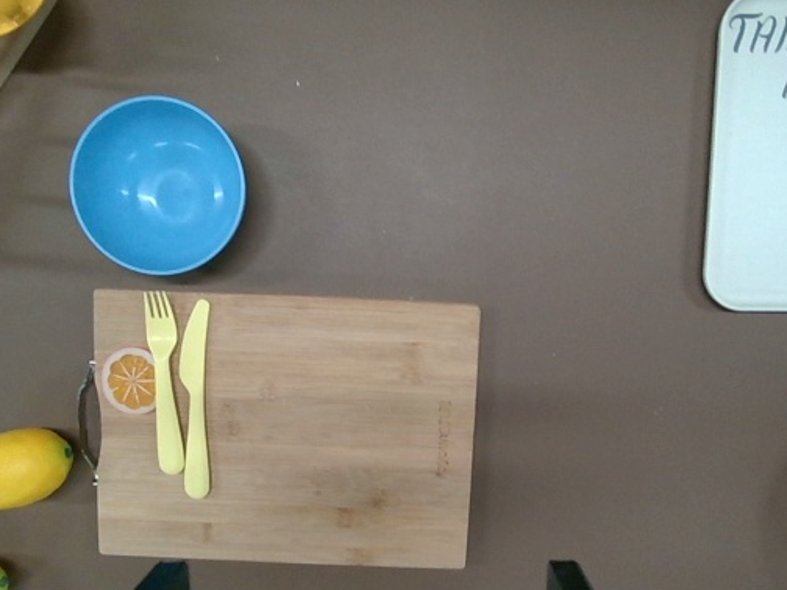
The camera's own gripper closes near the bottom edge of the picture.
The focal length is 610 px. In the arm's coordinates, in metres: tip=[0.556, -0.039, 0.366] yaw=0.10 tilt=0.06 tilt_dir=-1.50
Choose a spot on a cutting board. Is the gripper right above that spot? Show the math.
Cutting board: at (342, 400)
Going straight down, the gripper lands at: (396, 355)
Error right in the image ≈ -0.047 m
Error up in the image ≈ -0.037 m
Image right, in the arm's axes = (cos(yaw), sin(yaw)) = (cos(0.10), sin(0.10)) = (0.995, 0.100)
Image up, in the arm's axes = (-sin(yaw), cos(yaw)) = (-0.100, 0.995)
Move = error right × image right + error up × image up = -0.047 × (0.995, 0.100) + (-0.037) × (-0.100, 0.995) = (-0.043, -0.042) m
Target = tip + move = (0.556, -0.039) + (-0.043, -0.042) = (0.513, -0.081) m
Length of the move = √((-0.043)² + (-0.042)²) = 0.060 m
Lined up (within 0.02 m)? 0.060 ≥ 0.02, so no
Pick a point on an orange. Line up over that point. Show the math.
Orange: at (127, 376)
Going straight down, the gripper lands at: (396, 355)
Error right in the image ≈ -0.229 m
Error up in the image ≈ -0.011 m
Image right, in the arm's axes = (cos(yaw), sin(yaw)) = (cos(0.10), sin(0.10)) = (0.995, 0.100)
Image up, in the arm's axes = (-sin(yaw), cos(yaw)) = (-0.100, 0.995)
Move = error right × image right + error up × image up = -0.229 × (0.995, 0.100) + (-0.011) × (-0.100, 0.995) = (-0.227, -0.034) m
Target = tip + move = (0.556, -0.039) + (-0.227, -0.034) = (0.329, -0.073) m
Length of the move = √((-0.227)² + (-0.034)²) = 0.230 m
Already lined up (within 0.02 m)? 0.230 ≥ 0.02, so no
